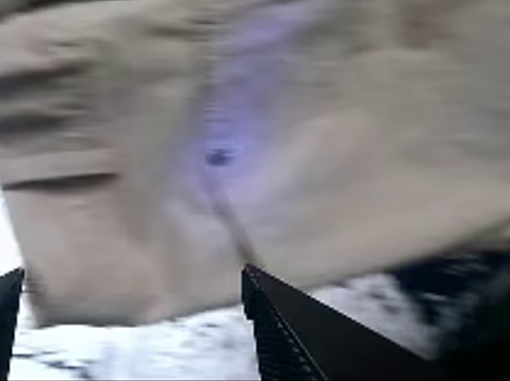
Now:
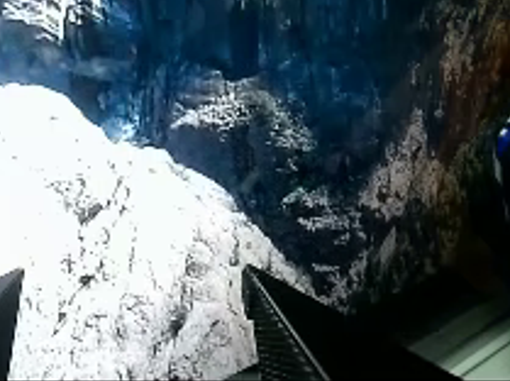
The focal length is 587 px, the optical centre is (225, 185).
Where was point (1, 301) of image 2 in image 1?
on the gripper
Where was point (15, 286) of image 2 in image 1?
on the gripper
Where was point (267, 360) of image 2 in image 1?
on the gripper
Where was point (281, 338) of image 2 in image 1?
on the gripper
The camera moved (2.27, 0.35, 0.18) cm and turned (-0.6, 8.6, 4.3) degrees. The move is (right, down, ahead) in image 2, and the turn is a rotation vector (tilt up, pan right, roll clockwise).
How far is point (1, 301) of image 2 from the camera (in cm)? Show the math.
Match in image 1: it moves with the camera, so can't triangulate
Estimated depth ≈ 13.7 cm
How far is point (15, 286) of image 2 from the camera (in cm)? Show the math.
Match in image 1: it moves with the camera, so can't triangulate
Estimated depth ≈ 15.0 cm
